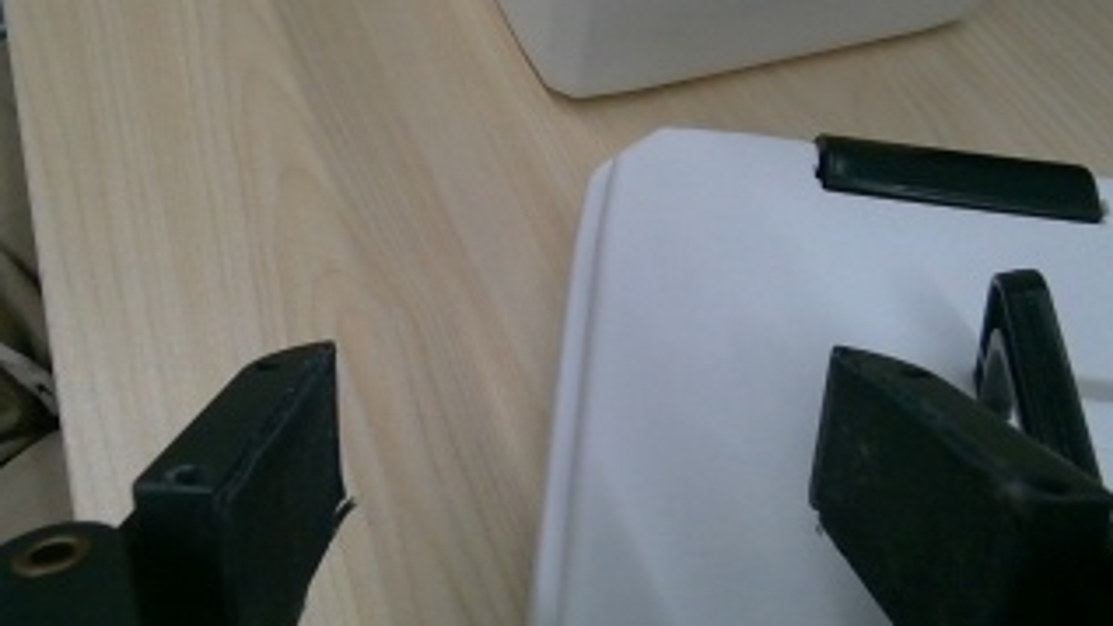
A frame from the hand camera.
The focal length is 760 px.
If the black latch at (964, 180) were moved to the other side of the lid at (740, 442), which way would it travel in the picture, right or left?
left
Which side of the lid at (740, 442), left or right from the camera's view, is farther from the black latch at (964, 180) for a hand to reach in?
left
